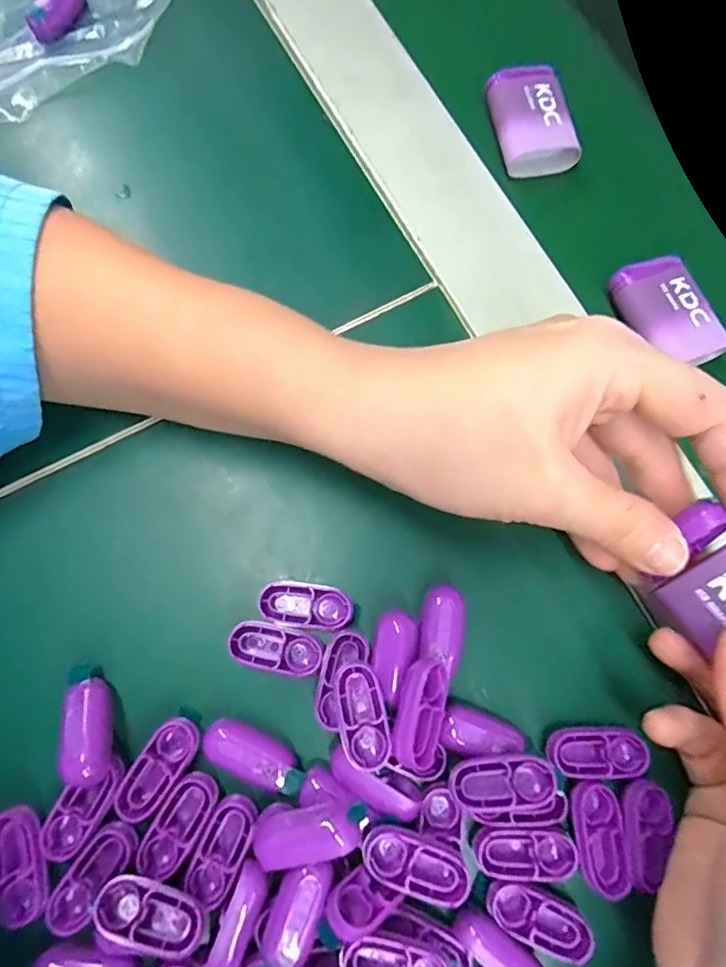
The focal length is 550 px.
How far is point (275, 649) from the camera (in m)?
0.20
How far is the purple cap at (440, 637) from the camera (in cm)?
19.8
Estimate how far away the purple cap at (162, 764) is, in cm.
18.8
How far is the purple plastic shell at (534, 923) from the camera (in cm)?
18.0
